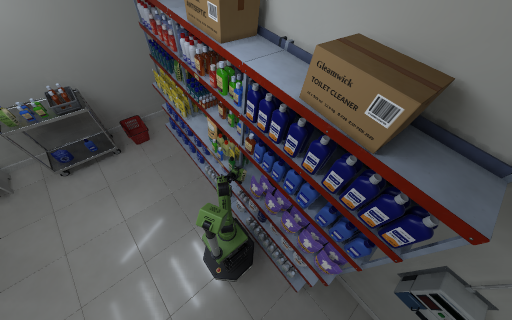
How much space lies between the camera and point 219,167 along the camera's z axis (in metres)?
2.301

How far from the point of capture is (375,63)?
2.199 feet

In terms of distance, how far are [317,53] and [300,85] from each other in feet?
0.795

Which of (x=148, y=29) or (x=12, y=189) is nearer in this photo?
(x=148, y=29)

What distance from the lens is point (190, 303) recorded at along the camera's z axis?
1927 mm

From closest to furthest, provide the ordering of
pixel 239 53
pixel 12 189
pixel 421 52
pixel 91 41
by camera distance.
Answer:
pixel 421 52 < pixel 239 53 < pixel 91 41 < pixel 12 189

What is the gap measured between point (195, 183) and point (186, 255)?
94.4cm

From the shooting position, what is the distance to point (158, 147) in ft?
9.985

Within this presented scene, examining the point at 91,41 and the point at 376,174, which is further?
the point at 91,41

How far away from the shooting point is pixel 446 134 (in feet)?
2.578

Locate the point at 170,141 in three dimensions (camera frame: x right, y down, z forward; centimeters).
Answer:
(-141.9, -30.7, 314.1)

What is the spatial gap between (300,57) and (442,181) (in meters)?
0.920

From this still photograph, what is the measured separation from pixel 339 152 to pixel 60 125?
3511mm

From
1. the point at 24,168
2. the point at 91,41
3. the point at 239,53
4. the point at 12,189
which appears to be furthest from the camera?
the point at 24,168

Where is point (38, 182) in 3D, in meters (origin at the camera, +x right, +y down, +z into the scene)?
(-2.881, 0.298, 2.506)

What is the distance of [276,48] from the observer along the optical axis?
1.193m

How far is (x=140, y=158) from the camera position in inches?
113.64

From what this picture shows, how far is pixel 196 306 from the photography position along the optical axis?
6.292 ft

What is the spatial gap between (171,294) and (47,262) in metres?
1.373

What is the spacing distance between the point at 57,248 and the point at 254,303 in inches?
88.28

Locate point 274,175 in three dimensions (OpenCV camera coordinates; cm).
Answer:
(13.6, 11.4, 139.5)

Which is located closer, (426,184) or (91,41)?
(426,184)

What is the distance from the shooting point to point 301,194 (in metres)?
1.247
